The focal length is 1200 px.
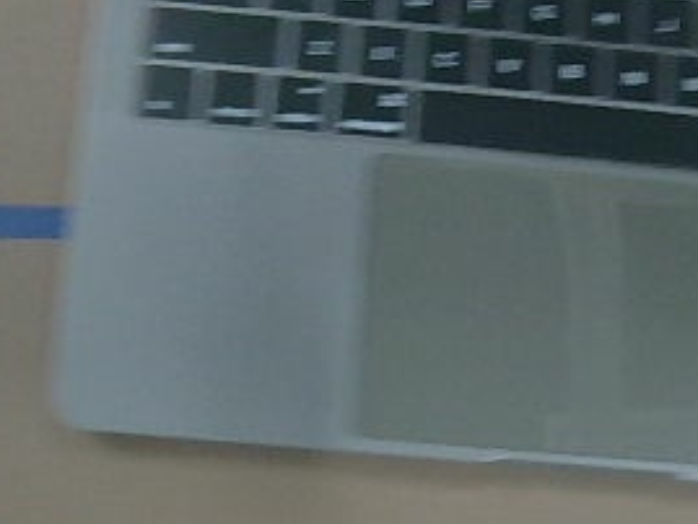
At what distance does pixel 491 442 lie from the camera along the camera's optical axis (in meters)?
0.344

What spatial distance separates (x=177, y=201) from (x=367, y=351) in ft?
0.236

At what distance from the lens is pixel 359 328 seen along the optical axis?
0.354 meters

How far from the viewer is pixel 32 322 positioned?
1.204ft

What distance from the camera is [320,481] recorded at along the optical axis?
13.73 inches

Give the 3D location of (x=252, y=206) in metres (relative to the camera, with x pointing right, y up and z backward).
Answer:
(-0.028, 0.016, -0.365)

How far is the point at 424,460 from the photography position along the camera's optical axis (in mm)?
347

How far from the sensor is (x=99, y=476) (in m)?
0.354

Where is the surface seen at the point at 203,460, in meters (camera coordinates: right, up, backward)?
(-0.042, -0.057, -0.353)

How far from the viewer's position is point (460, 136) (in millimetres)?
365

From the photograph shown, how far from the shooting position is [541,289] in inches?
13.88

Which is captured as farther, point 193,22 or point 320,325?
point 193,22

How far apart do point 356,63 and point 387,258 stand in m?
0.061

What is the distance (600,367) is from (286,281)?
9.5 centimetres

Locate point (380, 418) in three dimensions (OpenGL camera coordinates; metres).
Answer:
(0.009, -0.045, -0.348)

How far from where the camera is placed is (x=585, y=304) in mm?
350

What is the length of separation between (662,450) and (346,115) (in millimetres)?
137

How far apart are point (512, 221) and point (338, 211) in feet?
0.170
